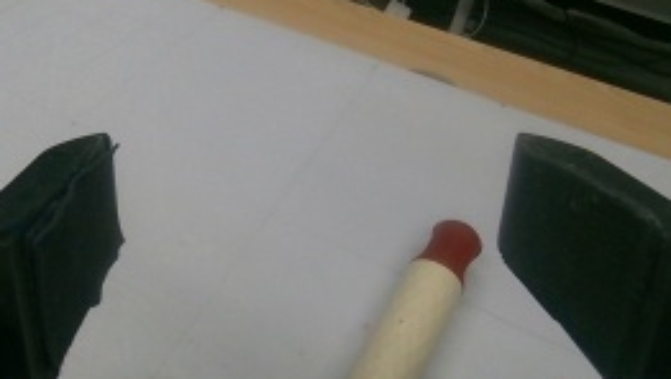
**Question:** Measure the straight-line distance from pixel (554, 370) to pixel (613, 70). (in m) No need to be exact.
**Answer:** Around 1.72 m.

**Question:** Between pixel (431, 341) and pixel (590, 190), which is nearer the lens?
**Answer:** Pixel (590, 190).

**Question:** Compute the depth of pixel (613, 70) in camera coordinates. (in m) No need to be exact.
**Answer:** Around 1.73 m.

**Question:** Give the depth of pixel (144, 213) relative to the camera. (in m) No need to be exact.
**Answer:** Around 0.25 m.

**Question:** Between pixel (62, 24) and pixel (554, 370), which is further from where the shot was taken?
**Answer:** Pixel (62, 24).

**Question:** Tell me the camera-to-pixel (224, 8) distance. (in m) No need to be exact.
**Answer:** Around 0.38 m.

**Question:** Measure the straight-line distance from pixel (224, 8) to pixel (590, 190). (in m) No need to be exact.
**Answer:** Around 0.34 m.

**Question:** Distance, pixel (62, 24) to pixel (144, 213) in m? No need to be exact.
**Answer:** Around 0.18 m.

